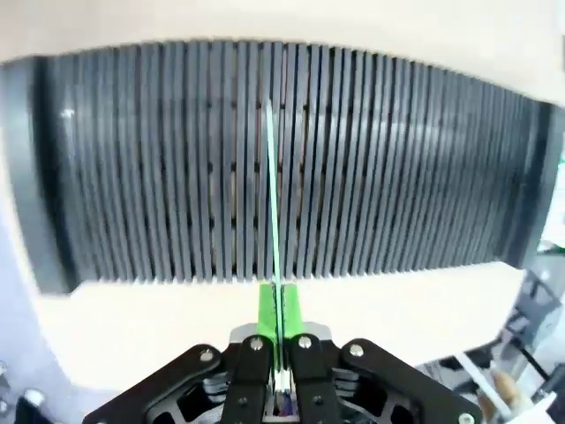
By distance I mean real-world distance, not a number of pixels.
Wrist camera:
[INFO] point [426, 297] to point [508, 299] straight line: 16.5 cm
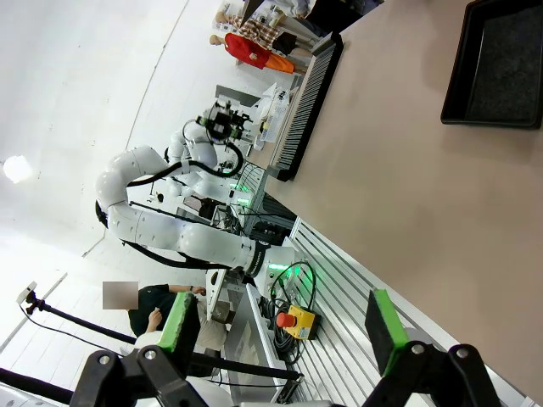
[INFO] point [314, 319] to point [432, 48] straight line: 67.5 cm
